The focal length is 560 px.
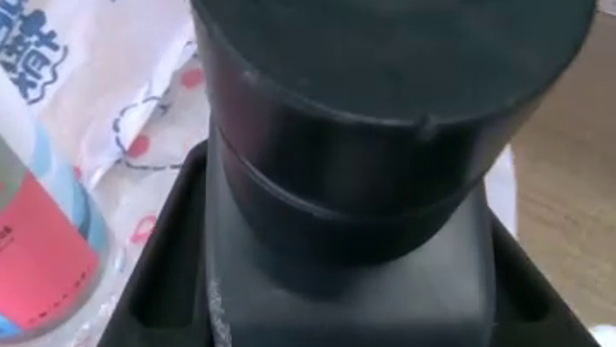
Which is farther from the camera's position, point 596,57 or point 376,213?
point 596,57

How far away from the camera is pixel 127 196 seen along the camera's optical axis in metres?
0.229

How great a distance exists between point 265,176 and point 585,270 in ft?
0.638

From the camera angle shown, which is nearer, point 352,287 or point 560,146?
point 352,287

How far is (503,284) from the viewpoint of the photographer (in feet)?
0.319

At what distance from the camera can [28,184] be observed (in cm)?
12.7

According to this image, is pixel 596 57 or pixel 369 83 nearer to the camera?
pixel 369 83

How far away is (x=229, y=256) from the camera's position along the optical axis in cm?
7.6

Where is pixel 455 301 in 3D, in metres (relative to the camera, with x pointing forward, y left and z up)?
(0.077, -0.019, -0.017)

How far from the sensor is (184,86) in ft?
0.854

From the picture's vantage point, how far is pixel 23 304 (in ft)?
0.475

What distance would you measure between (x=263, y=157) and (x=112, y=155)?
192 mm

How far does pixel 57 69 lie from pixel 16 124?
0.390ft

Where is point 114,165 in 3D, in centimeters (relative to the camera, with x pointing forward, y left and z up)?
(23.1, 8.2, 0.3)

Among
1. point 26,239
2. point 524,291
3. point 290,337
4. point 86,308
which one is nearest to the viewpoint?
point 290,337

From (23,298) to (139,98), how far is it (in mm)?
123

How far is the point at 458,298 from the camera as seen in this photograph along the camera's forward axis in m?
0.077

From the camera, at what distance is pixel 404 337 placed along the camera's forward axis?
0.248 feet

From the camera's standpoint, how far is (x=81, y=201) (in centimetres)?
15.6

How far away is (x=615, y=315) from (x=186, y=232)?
0.174 m

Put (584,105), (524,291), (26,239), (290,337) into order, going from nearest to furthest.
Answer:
(290,337) < (524,291) < (26,239) < (584,105)

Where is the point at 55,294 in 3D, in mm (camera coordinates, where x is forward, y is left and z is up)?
(152, 71, -34)
